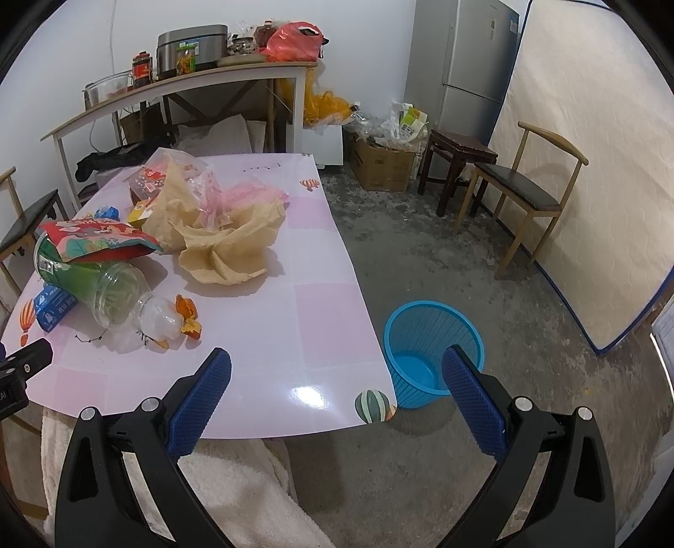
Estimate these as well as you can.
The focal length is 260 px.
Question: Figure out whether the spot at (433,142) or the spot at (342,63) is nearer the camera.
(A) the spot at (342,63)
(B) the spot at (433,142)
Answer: B

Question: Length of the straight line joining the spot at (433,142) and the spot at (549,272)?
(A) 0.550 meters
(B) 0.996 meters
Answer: B

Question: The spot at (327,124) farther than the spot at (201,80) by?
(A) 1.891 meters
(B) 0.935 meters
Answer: B

